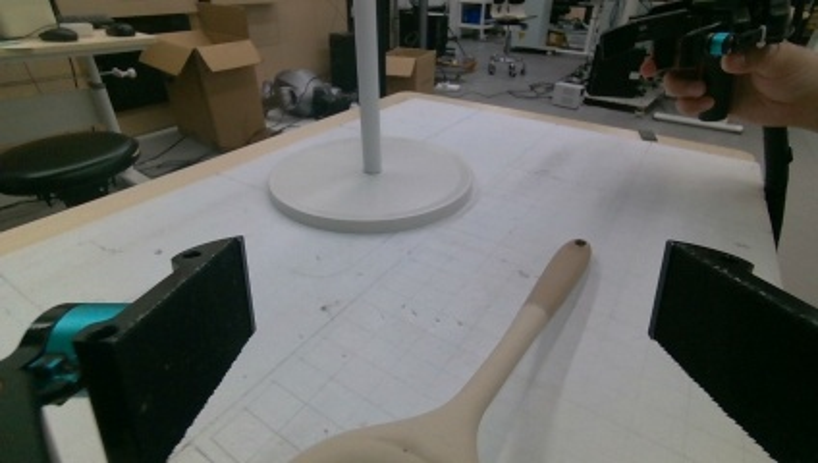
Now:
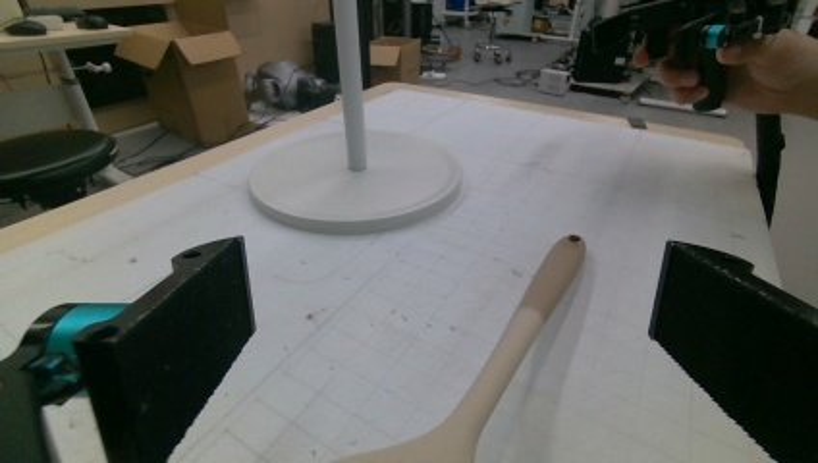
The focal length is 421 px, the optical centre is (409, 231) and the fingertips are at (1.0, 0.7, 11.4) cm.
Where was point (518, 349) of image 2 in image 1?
[522, 343]
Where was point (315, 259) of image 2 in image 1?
[330, 255]
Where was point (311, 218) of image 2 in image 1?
[327, 217]
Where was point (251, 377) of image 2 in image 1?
[268, 361]
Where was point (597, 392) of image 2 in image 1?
[597, 386]
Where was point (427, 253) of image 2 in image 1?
[437, 253]
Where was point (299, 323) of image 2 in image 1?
[314, 313]
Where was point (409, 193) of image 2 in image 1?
[422, 196]
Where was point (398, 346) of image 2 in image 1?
[407, 338]
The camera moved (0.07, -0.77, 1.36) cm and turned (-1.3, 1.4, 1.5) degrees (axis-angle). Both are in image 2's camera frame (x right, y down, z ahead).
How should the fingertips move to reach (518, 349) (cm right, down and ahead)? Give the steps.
Match in image 1: (522, 343)
Lens distortion: small
With the camera's turn undone = (522, 343) rotated by (1.3, -1.4, -1.5) degrees = (513, 329)
Disparity in y = 329 − 349 = -20 px
Pixels from centre = 329 − 231 = 98 px
Depth = (focal length × move down − pixels from centre × move ahead) ÷ disparity = (421 × (-0.77) − 98 × 1.36) ÷ (-20) = (-324.17 − 133.28) ÷ (-20) = -457.45 ÷ (-20) = 22.9 cm
Right of the camera = (x − centre x) × depth ÷ focal length = (518 − 409) × 22.9 ÷ 421 = 5.9 cm
Down from the camera = (y − centre y) × depth ÷ focal length = (349 − 231) × 22.9 ÷ 421 = 6.4 cm
From the fingertips = (right, down, depth) − fingertips = (5.9, 6.4, 22.9) − (1.0, 0.7, 11.4) = (4.9, 5.7, 11.5) cm
Is that point where the fingertips would close? no
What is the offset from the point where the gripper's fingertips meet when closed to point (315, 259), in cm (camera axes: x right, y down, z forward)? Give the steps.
Match in image 1: (330, 255)
Lens distortion: small
With the camera's turn undone = (330, 255) rotated by (1.3, -1.4, -1.5) degrees = (320, 248)
Disparity in y = 248 − 259 = -11 px
Pixels from centre = 248 − 231 = 17 px
Depth = (focal length × move down − pixels from centre × move ahead) ÷ disparity = (421 × (-0.77) − 17 × 1.36) ÷ (-11) = (-324.17 − 23.12) ÷ (-11) = -347.29 ÷ (-11) = 31.6 cm
Right of the camera = (x − centre x) × depth ÷ focal length = (315 − 409) × 31.6 ÷ 421 = -7.1 cm
Down from the camera = (y − centre y) × depth ÷ focal length = (259 − 231) × 31.6 ÷ 421 = 2.1 cm
From the fingertips = (right, down, depth) − fingertips = (-7.1, 2.1, 31.6) − (1.0, 0.7, 11.4) = (-8.1, 1.4, 20.2) cm
Is that point where the fingertips would close? no
